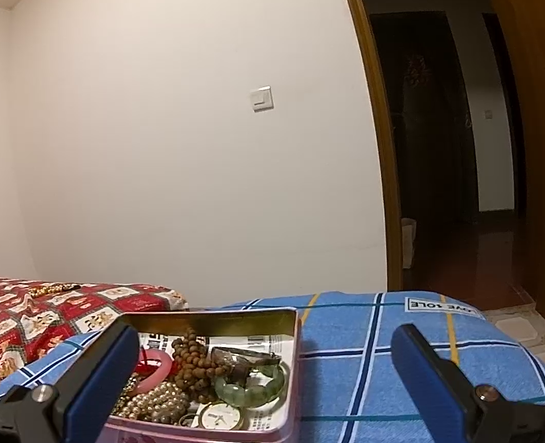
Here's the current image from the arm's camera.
Operator: Length of the straight line joining the blue cloth at x=400, y=401 and the small watch at x=223, y=417 in meters? Digits only.
Robot: 0.13
Operator: Out of the spot at x=302, y=126 and the small watch at x=223, y=417, which one is the farther away?
Robot: spot at x=302, y=126
Operator: Tell me if the spot at x=421, y=83 is beyond 3.6 m from the camera.
Robot: no
Operator: Find the depth of the blue cloth at x=400, y=401. I need it in meters. Digits only.
Robot: 0.19
Operator: Find out if the spot at x=508, y=189 is farther than 2 m from the camera
Robot: yes
Operator: how far is it the spot at x=328, y=78 to the spot at x=517, y=301
I need it in meters. Digits only.
Robot: 1.50
Operator: Give the depth of the spot at x=461, y=42 relative to the camera. I need it in meters. Digits only.
Robot: 2.20
Operator: The spot at x=81, y=321 — depth in meters? Digits only.
Robot: 0.42
